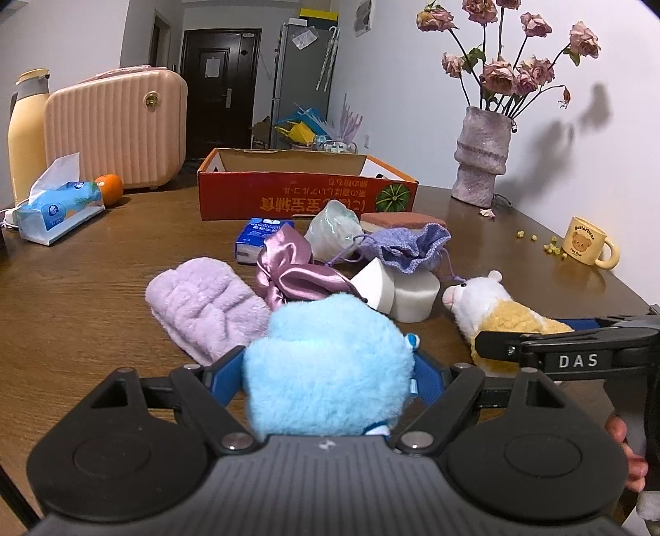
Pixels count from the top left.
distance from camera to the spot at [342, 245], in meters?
0.305 m
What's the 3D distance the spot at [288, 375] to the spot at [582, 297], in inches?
18.5 in
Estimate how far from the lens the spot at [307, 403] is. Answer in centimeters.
10.0 cm
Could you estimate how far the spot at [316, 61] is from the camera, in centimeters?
249.4 cm
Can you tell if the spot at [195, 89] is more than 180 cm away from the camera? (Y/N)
Y
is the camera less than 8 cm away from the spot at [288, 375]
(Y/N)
N
